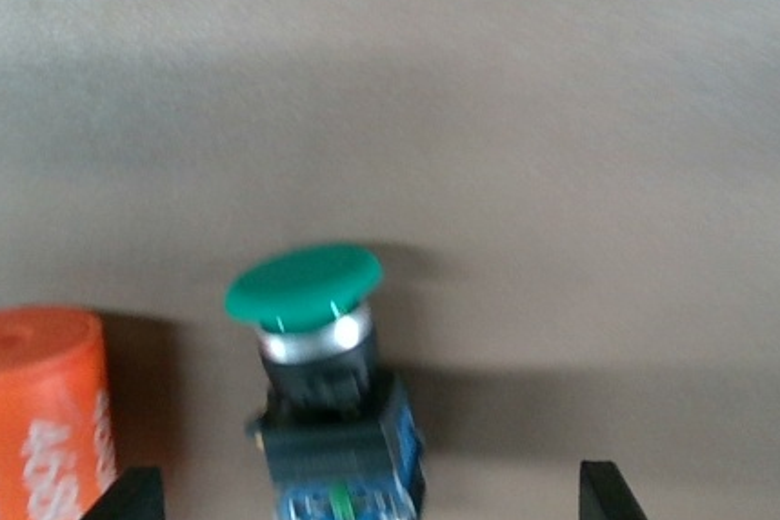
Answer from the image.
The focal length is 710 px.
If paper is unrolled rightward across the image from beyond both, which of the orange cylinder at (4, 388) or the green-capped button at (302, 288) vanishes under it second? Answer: the green-capped button
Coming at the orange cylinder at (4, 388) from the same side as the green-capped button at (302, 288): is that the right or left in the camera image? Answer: right
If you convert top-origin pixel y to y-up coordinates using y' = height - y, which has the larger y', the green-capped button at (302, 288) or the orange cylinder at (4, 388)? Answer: the green-capped button
